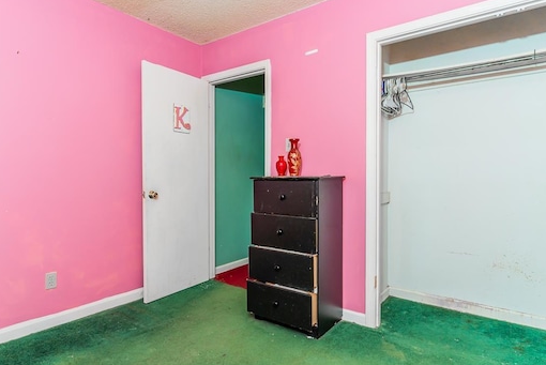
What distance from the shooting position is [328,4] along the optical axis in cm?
244

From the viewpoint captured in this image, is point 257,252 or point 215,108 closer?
point 257,252

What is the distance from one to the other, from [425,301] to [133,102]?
9.62 feet

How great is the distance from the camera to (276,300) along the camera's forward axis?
226 centimetres

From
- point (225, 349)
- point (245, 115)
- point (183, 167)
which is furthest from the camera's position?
point (245, 115)

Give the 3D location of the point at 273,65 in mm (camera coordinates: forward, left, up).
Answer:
(2743, -2, 988)

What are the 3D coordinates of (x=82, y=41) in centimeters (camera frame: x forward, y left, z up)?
(237, 141, 105)

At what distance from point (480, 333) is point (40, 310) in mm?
2950

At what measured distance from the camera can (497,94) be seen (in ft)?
7.91

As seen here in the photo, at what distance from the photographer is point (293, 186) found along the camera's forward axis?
7.28 ft

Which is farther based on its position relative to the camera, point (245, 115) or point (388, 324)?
point (245, 115)

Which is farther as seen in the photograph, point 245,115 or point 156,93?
point 245,115

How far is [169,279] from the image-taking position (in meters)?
2.86

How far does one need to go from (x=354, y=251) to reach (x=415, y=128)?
46.4 inches

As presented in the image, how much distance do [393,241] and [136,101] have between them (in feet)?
8.26

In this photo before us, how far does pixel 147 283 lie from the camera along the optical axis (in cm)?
268

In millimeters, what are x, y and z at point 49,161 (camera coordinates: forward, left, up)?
(2222, 1539, 149)

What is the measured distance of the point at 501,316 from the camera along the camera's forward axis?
2.42 m

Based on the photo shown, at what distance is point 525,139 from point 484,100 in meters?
0.39

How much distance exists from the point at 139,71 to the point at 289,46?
129cm

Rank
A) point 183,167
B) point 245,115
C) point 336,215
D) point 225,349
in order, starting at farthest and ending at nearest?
point 245,115 > point 183,167 > point 336,215 > point 225,349

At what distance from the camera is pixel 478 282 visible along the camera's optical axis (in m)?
2.55

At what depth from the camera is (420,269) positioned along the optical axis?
2.79 m
